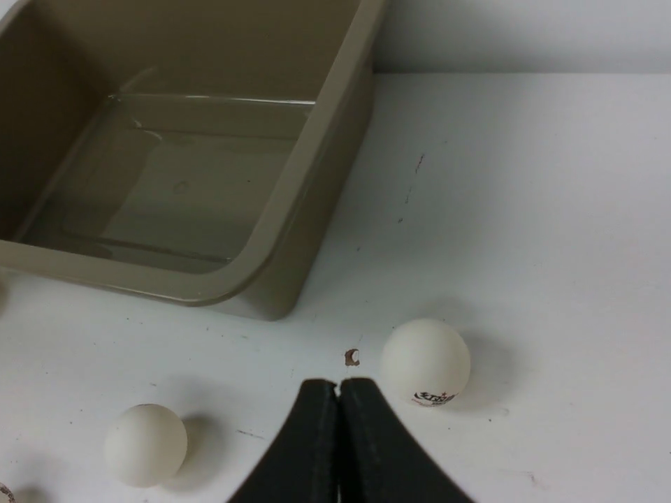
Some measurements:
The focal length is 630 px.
0.82 metres: is the surface at (73, 478) farther than that from the camera? -> No
Length of the straight line joining the surface at (36, 418) and the surface at (192, 239)? -> 0.142 metres
Not the pixel distance, the real one: how far is the surface at (34, 258) from the surface at (29, 202)? -> 0.187 metres
Distance between the surface at (87, 96) and the surface at (73, 478) please -> 0.307 metres
